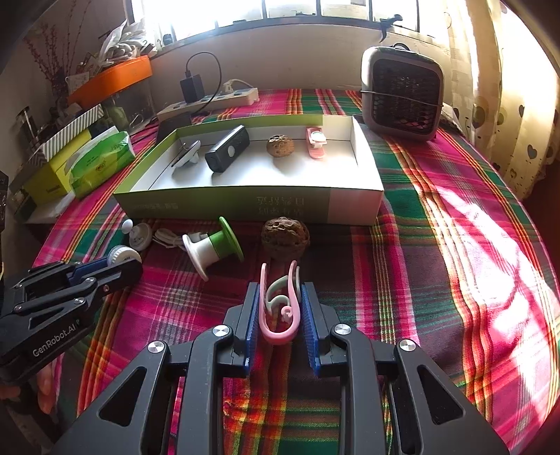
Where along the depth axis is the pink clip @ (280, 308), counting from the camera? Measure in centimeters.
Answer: 11.2
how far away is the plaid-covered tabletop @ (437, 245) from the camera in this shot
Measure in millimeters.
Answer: 137
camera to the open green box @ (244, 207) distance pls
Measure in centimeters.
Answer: 15.7
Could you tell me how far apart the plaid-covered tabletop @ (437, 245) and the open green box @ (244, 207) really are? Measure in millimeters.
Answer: 155
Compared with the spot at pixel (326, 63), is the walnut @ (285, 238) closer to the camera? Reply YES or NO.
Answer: YES
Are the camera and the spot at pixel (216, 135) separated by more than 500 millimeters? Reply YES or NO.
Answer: NO
